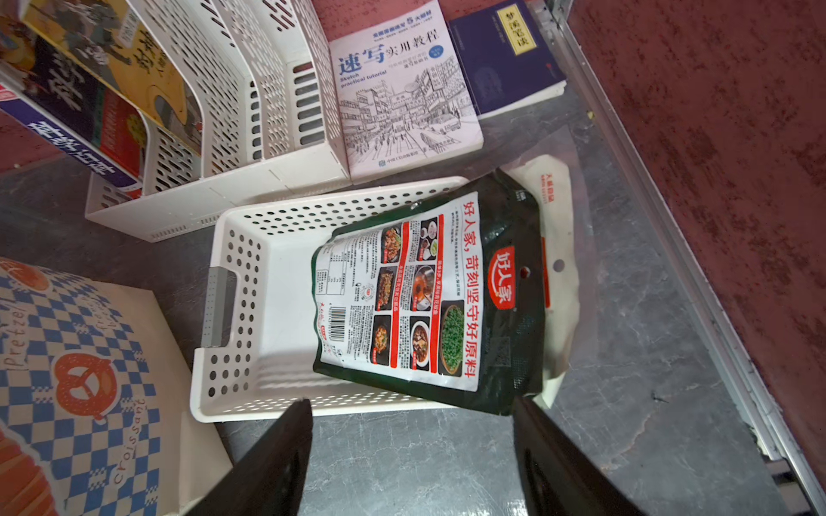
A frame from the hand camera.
Vertical misalignment, gripper frame, to the white file organizer near (x=248, y=50): how much and which way, in cm? Positive means down.
-14
What's the camera depth reading for the white file organizer near (x=248, y=50), in cm?
37
What's the range from the camera to the bag near (x=428, y=294), in cm?
28
is the bag near (x=428, y=294) on the gripper's right side
yes
